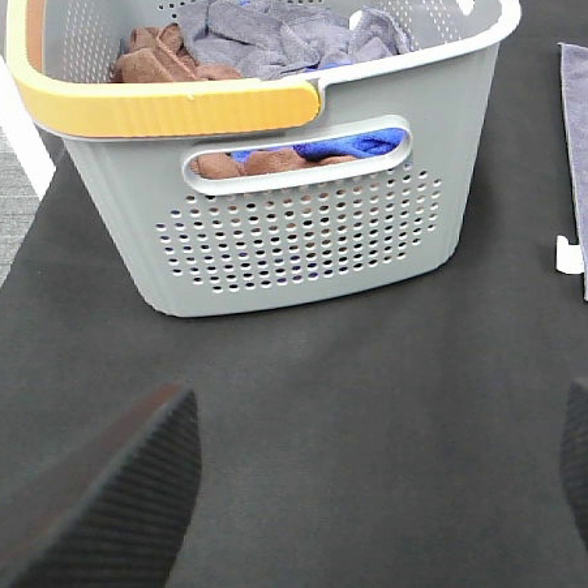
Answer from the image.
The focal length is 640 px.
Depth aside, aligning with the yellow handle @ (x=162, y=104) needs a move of 3.8 inches to the left and 1.3 inches up.
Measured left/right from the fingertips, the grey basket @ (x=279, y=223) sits 2.1 inches to the left.
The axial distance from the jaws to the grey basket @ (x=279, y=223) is 10.1 inches.
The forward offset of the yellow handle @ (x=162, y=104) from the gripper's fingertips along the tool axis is 7.8 inches.
